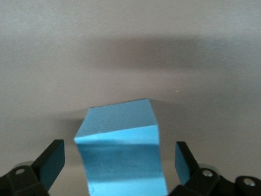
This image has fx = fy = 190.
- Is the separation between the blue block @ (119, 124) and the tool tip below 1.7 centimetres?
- No.
